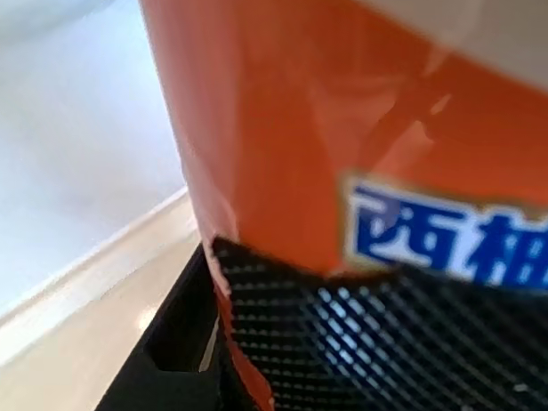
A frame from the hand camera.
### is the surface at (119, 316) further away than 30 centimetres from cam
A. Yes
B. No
A

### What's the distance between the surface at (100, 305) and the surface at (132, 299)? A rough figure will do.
3 centimetres

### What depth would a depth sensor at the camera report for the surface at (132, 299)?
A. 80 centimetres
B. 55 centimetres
B

